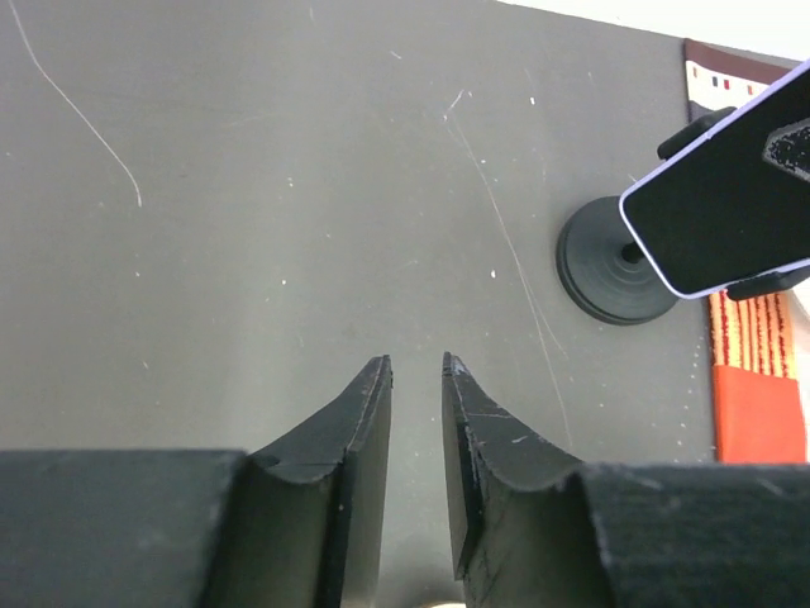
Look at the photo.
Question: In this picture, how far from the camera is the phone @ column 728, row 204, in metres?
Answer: 0.239 m

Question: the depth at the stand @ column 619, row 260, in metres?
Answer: 0.418 m

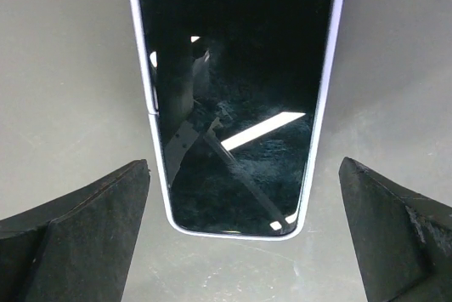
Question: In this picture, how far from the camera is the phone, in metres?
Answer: 0.136 m

